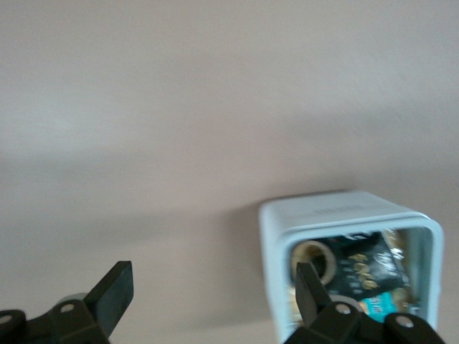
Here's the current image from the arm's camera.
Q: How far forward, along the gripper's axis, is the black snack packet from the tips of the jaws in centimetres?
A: 8 cm more.
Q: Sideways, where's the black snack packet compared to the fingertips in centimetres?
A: Best guess: 13 cm to the right.
